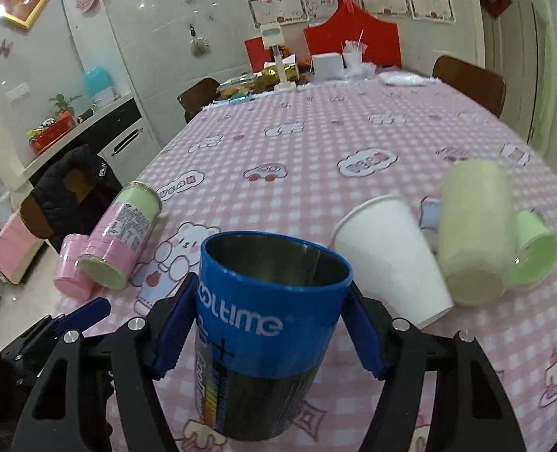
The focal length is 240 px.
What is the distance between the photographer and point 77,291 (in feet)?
0.717

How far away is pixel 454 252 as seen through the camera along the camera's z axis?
5.22 inches

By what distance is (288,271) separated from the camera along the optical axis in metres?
0.128

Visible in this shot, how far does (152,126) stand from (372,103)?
1393 millimetres

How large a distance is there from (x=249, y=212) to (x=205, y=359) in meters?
0.215

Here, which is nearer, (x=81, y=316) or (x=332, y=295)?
(x=332, y=295)

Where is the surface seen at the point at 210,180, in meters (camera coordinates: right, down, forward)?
(-0.107, -0.072, 0.371)

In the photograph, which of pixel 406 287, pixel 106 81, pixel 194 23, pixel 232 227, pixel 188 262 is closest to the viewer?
pixel 406 287

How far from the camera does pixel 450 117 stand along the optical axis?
37.8cm

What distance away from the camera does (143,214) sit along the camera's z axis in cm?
27.0

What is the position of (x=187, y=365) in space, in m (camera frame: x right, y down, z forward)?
(-0.074, 0.117, 0.169)

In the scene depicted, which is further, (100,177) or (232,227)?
(100,177)

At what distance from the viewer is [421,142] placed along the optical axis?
0.327 meters

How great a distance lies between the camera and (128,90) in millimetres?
1131

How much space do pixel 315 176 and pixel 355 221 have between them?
16.7cm

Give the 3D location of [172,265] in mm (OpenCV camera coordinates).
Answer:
(-119, 46, 255)

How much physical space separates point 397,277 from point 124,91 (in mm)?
1672

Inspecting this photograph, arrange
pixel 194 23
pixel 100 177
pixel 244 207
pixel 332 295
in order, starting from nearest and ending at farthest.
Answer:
pixel 332 295 → pixel 244 207 → pixel 100 177 → pixel 194 23

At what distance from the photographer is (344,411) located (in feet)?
0.410

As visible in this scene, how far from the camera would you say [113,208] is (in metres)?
0.249

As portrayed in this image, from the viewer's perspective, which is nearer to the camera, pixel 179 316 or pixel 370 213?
pixel 179 316

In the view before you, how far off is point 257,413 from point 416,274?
0.116 meters

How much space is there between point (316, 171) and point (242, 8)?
44.38 inches
